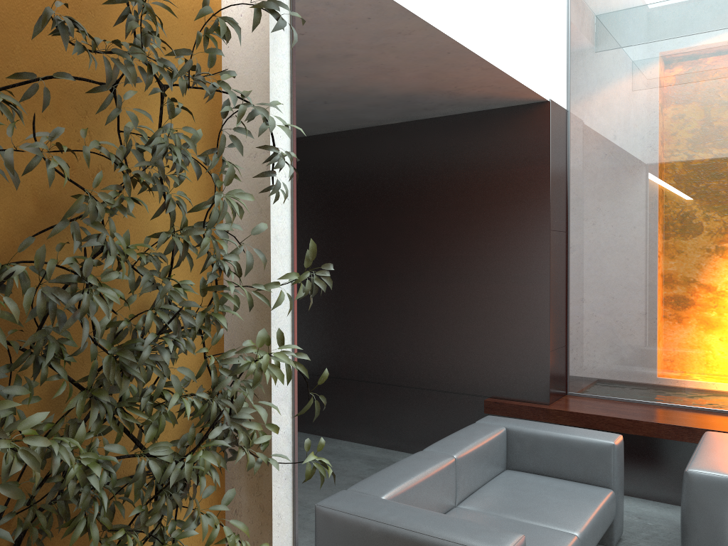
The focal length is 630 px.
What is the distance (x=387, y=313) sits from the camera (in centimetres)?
582

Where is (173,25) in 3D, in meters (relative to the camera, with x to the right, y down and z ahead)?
(-0.68, -0.89, 2.26)

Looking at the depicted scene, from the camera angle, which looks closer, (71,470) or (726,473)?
(71,470)

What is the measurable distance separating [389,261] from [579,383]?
1950 mm

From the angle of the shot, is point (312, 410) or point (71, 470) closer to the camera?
point (71, 470)

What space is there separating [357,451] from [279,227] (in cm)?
387

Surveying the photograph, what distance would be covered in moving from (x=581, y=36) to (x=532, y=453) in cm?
343

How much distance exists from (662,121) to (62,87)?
4.47 meters

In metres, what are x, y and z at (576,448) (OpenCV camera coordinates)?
(1.31, 1.08, 3.89)

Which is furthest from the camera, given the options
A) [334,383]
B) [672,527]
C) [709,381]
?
[334,383]

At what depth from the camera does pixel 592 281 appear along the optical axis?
206 inches

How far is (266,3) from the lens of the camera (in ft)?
6.66

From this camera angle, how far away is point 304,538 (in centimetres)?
398

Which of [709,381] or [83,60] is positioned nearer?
[83,60]

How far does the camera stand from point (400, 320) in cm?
574

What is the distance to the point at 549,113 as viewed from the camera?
494 cm

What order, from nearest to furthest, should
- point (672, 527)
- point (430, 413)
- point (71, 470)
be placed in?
1. point (71, 470)
2. point (672, 527)
3. point (430, 413)

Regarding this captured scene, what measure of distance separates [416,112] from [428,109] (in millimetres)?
137

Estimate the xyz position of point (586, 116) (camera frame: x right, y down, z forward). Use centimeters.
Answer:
(185, -130, 525)

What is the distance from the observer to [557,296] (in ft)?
16.8

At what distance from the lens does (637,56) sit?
16.5 ft

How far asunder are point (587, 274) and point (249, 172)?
3.71 metres

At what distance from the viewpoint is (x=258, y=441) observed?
2.13 metres
